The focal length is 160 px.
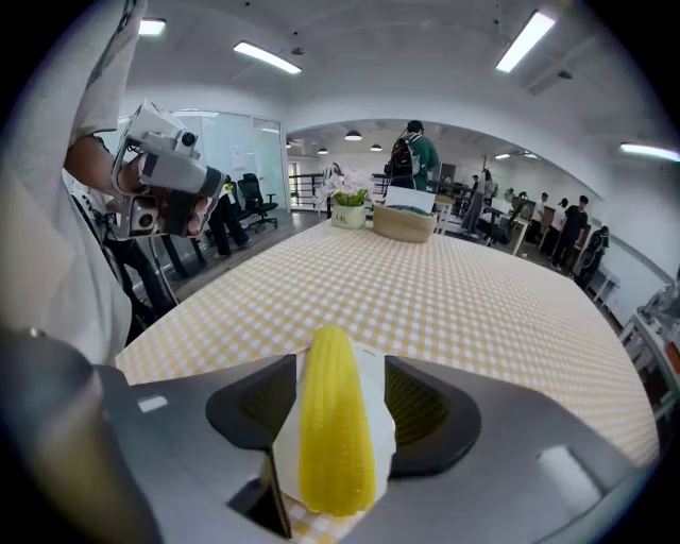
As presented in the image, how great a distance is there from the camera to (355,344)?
0.578 feet

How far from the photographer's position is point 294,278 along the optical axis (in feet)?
0.981

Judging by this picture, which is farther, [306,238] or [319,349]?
[306,238]

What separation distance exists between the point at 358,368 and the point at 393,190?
1.784ft

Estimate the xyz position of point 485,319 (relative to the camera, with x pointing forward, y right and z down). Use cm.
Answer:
(21.0, 24.3, 7.4)

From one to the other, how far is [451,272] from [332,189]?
1.355 ft

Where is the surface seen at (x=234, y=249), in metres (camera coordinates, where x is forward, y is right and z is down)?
(2.169, -1.612, -0.397)

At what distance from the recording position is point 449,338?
18.7cm

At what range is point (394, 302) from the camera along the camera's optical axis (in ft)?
0.816

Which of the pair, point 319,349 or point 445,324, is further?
point 445,324

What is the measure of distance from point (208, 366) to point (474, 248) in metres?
0.749

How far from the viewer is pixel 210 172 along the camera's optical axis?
0.095m

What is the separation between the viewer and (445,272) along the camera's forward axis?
1.085 feet

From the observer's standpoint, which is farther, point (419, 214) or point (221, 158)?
point (221, 158)

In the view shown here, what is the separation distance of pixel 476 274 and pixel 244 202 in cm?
325.2

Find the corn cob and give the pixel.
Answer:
(336, 420)

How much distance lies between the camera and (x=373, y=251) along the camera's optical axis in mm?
407

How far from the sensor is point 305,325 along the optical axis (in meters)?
0.207
